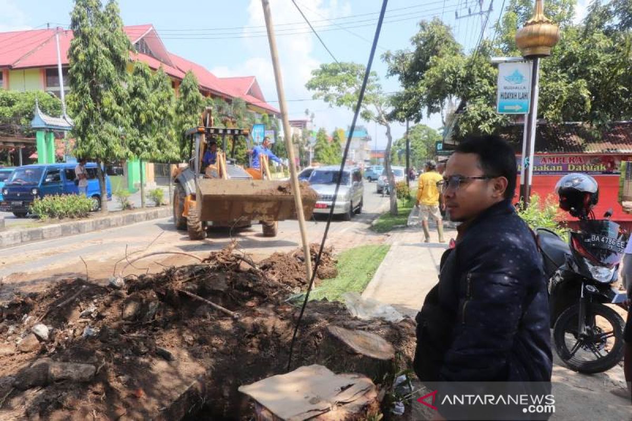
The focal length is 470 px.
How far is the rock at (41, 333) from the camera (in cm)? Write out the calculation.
Edges: (31, 327), (49, 338)
Real size ~ 17.5 cm
Size in the image = sqrt((49 - 31)**2 + (338 - 327)**2) = 21 px
Distance = focal length * real size / size in the image = 470 * 17.5 / 21 = 391.7 cm
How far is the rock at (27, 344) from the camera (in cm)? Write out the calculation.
Edges: (17, 344), (40, 344)
Real size ~ 19.1 cm
Size in the image = 40 - 17 = 23 px
Distance = focal length * real size / size in the image = 470 * 19.1 / 23 = 390.3 cm
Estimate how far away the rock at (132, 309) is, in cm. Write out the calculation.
Edges: (138, 302), (123, 317)
Real size ~ 20.0 cm
Size in the image = sqrt((138 - 123)**2 + (317 - 302)**2) = 21 px
Distance = focal length * real size / size in the image = 470 * 20.0 / 21 = 447.6 cm
